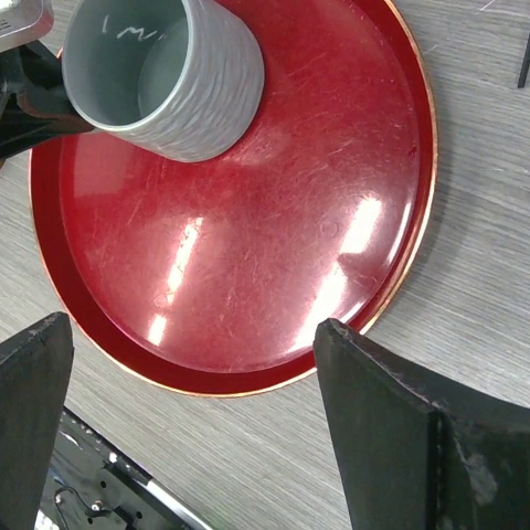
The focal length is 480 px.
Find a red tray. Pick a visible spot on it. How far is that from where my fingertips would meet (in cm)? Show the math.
Where the fingertips would meet: pixel (192, 329), depth ≈ 14.9 cm
Red tray: pixel (209, 254), depth ≈ 34.2 cm
Forward = object depth - fingertip depth = 34.2 - 14.9 = 19.3 cm
Right of the fingertips ≈ 0.8 cm
Down from the fingertips ≈ -3.0 cm
Straight-line distance = √(forward² + right² + down²) = √(19.3² + 0.8² + (-3.0)²) = 19.5 cm
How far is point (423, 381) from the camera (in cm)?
9.3
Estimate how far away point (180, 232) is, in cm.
35.3
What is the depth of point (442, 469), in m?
0.074
